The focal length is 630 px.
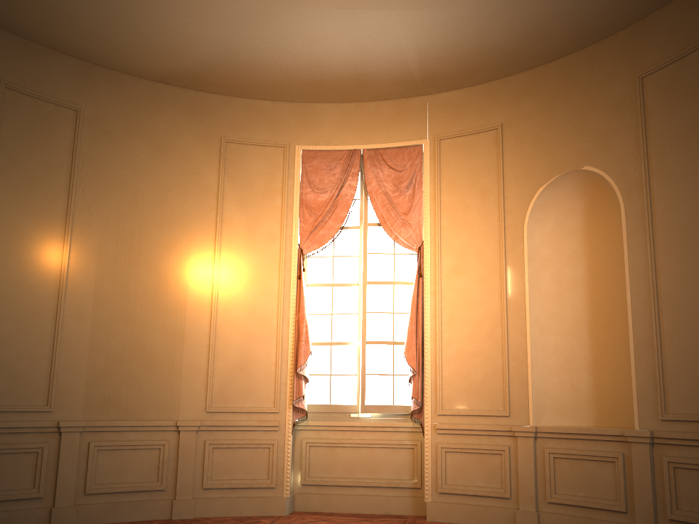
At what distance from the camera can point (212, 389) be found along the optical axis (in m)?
6.15

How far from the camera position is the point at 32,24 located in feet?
18.6

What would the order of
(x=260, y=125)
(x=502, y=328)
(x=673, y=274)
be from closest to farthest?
(x=673, y=274), (x=502, y=328), (x=260, y=125)

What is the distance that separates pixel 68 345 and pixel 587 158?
4884mm

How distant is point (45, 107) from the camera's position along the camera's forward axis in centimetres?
591

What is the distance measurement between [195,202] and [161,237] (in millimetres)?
501

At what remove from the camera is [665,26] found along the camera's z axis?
5.07 m

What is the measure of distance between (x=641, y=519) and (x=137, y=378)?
14.7 feet

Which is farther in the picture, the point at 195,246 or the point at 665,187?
the point at 195,246

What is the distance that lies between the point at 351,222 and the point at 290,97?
1.48 metres

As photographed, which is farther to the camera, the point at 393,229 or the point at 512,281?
the point at 393,229

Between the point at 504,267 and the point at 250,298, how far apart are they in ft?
8.30

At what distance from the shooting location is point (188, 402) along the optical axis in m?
6.06

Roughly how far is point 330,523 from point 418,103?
4267 millimetres

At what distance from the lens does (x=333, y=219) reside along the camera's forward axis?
6592mm

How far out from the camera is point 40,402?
5.47 meters

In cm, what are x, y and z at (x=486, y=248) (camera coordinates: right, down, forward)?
(132, -13, 603)

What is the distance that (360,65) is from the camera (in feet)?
20.1

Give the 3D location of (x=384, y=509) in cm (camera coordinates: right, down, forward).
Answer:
(34, 242, 606)

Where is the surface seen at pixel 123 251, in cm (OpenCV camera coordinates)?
(-215, -10, 610)

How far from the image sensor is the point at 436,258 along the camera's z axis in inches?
245

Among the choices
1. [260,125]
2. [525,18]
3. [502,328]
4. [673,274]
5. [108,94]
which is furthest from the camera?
[260,125]
